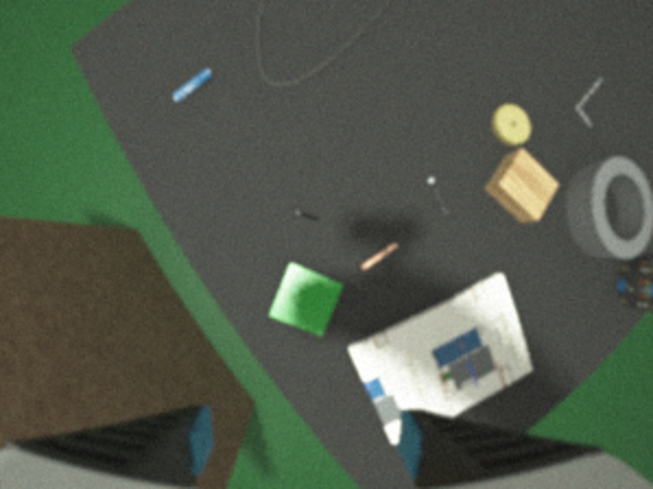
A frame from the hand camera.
How much is the distance from the battery seen at (193, 86) to the gear seen at (512, 125)? No need to be exact. Tell me briefly.
Answer:
Straight line: 0.34 meters.
So how far away from us is the surface at (208, 112) in this picture? No need to be exact. Tell me briefly.
Answer:
0.36 meters.
Depth reading at the battery seen at (193, 86)? No need to be exact. Answer in a sentence.
Answer:
I'd estimate 0.35 meters.
What is the distance between the camera and the block seen at (523, 186)? No need to be exact. Answer in a sentence.
Answer:
It's 0.34 meters away.
